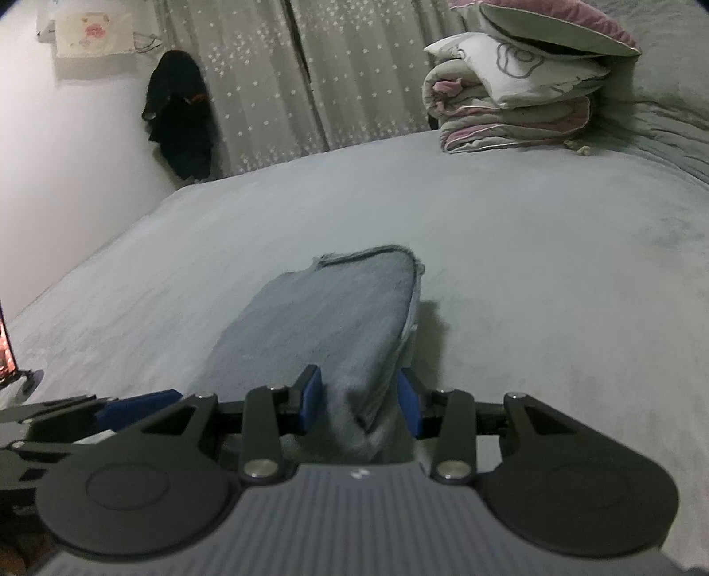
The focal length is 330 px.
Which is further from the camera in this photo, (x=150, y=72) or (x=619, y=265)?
(x=150, y=72)

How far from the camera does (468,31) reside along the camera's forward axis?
1688mm

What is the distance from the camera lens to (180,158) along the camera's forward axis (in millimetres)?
2135

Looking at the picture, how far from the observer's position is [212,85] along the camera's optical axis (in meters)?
2.11

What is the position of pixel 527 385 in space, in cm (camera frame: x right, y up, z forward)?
(10.5, -5.7, 17.7)

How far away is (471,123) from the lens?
77.6 centimetres

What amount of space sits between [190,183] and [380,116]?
1566 mm

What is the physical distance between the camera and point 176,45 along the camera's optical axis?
1.90 metres

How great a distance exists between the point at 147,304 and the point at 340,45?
7.650ft

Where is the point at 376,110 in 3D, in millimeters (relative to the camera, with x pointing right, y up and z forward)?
(140, 1335, 2140)

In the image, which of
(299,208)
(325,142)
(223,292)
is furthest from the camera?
(325,142)

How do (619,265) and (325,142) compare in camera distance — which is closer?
(619,265)

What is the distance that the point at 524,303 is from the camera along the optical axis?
9.51 inches

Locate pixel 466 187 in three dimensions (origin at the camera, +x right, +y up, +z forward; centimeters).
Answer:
(18.7, 18.1, 52.2)

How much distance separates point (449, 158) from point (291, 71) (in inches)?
78.62

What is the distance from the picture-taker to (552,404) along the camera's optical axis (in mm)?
159

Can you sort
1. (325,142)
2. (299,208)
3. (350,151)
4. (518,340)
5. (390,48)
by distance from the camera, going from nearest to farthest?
(518,340), (299,208), (350,151), (390,48), (325,142)

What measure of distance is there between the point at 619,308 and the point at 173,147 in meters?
2.74

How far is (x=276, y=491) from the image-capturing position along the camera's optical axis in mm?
51

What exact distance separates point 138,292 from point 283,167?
1.00m

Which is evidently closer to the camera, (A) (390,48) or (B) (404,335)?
(B) (404,335)

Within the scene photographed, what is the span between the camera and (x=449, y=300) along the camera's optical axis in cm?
27.2

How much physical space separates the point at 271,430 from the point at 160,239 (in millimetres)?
937
